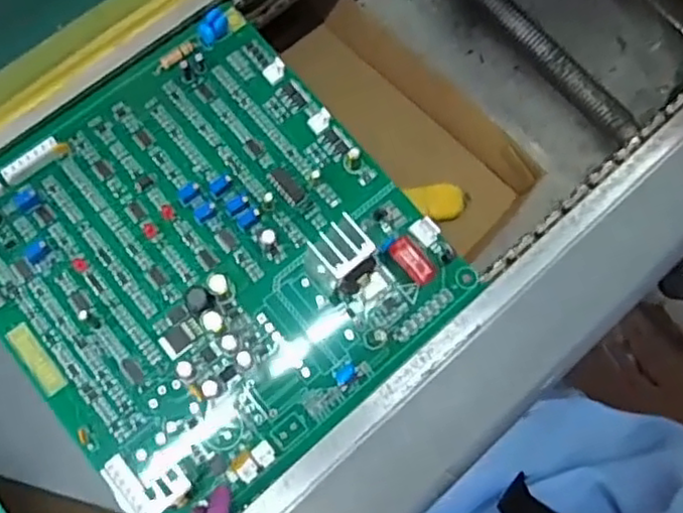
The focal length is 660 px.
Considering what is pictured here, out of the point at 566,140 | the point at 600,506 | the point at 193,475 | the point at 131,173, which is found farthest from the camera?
the point at 566,140

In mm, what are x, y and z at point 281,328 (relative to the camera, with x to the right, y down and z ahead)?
(-27, 31, 291)

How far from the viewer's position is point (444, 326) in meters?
0.30

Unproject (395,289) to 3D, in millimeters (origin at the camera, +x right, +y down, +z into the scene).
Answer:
(24, 15, 300)

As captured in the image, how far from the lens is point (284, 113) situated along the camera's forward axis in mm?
314

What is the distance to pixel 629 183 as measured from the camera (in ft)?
1.01

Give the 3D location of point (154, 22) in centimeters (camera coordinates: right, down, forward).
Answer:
(-9.0, -11.3, 31.1)

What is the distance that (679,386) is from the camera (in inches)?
26.34

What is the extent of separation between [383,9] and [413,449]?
302mm

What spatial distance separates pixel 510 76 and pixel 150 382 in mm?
314

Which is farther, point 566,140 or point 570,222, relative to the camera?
point 566,140

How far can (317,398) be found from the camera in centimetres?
28.5

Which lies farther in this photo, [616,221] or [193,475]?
[616,221]

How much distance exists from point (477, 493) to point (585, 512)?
67 mm

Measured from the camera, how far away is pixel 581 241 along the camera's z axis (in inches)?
11.79

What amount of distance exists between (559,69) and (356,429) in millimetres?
265

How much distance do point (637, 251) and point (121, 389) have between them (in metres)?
0.23

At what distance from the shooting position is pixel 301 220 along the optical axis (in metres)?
0.30

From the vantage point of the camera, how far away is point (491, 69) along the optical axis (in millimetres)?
451

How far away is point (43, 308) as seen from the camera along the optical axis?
281 millimetres

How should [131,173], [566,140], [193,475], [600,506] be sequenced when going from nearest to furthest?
[193,475]
[131,173]
[600,506]
[566,140]

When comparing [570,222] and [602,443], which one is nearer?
[570,222]
